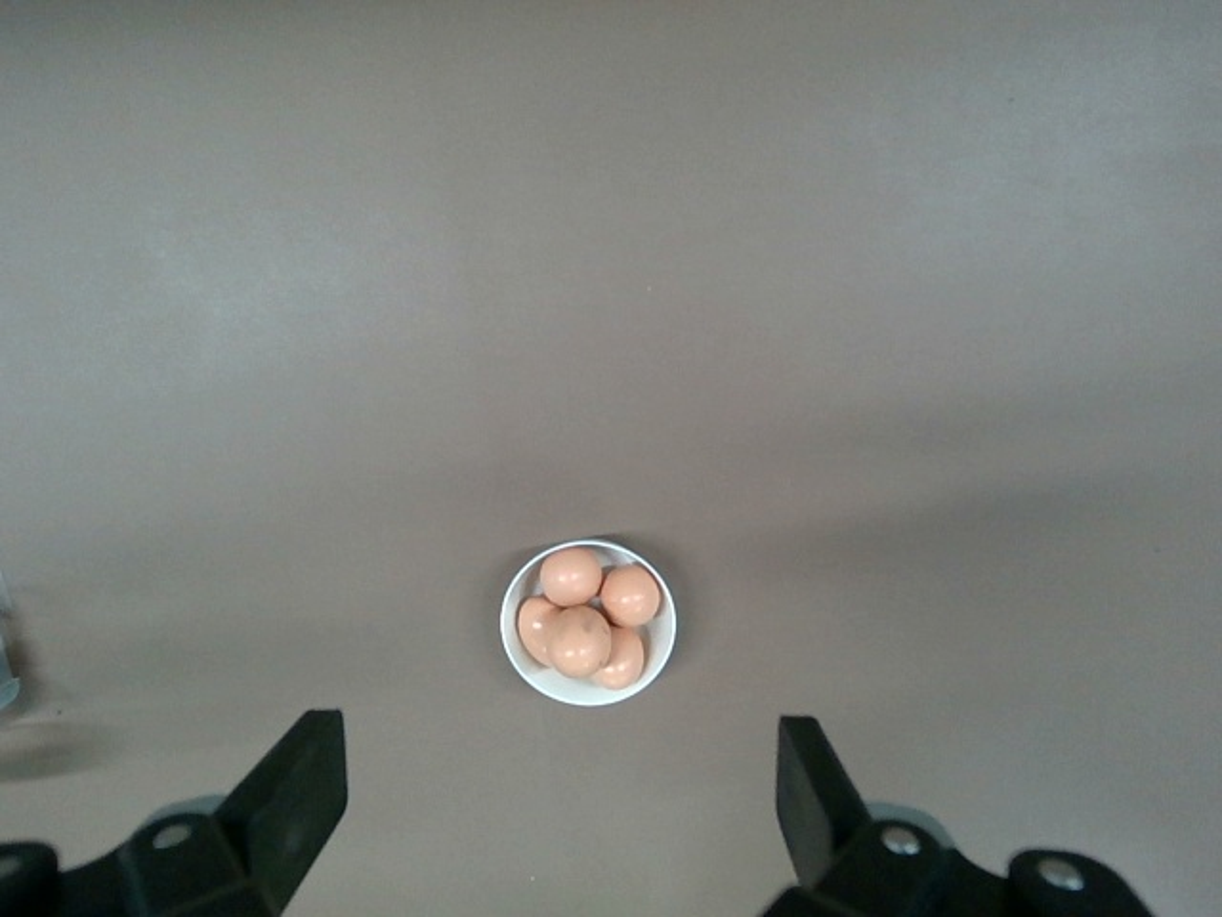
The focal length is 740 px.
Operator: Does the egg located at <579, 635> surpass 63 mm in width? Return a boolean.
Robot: false
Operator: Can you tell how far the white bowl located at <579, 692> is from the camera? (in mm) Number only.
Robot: 513
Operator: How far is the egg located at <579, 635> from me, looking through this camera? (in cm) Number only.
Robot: 46.4
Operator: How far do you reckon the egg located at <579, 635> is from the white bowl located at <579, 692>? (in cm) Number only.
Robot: 7.1
